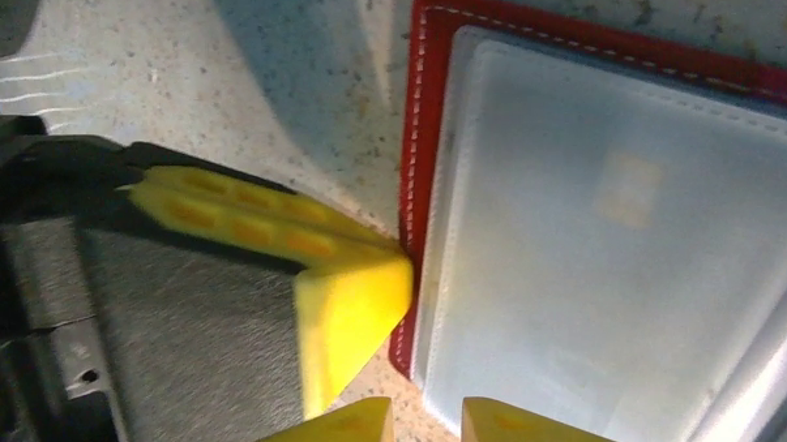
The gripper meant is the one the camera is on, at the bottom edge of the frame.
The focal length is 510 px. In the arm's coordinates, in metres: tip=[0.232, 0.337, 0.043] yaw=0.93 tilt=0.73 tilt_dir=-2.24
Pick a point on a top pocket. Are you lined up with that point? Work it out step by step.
Top pocket: pixel (587, 294)
Where the gripper would land if lowered vertically: (500, 359)
Error right in the image ≈ 0.017 m
Error up in the image ≈ 0.023 m
Image right, in the arm's axes = (cos(yaw), sin(yaw)) = (cos(0.93), sin(0.93)) = (0.598, 0.802)
Image up, in the arm's axes = (-sin(yaw), cos(yaw)) = (-0.802, 0.598)
Move = error right · image right + error up · image up = 0.017 · (0.598, 0.802) + 0.023 · (-0.802, 0.598) = (-0.008, 0.027) m
New position = tip + move = (0.232, 0.337) + (-0.008, 0.027) = (0.224, 0.364) m
Length of the move = √((-0.008)² + 0.027²) = 0.028 m
Lined up (within 0.02 m)? 0.028 ≥ 0.02, so no
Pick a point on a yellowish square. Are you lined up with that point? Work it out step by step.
Yellowish square: pixel (633, 185)
Where the gripper would land if lowered vertically: (500, 359)
Error right in the image ≈ 0.022 m
Error up in the image ≈ 0.044 m
Image right, in the arm's axes = (cos(yaw), sin(yaw)) = (cos(0.93), sin(0.93)) = (0.598, 0.802)
Image up, in the arm's axes = (-sin(yaw), cos(yaw)) = (-0.802, 0.598)
Move = error right · image right + error up · image up = 0.022 · (0.598, 0.802) + 0.044 · (-0.802, 0.598) = (-0.022, 0.044) m
New position = tip + move = (0.232, 0.337) + (-0.022, 0.044) = (0.210, 0.381) m
Length of the move = √((-0.022)² + 0.044²) = 0.049 m
Lined up (within 0.02 m)? 0.049 ≥ 0.02, so no
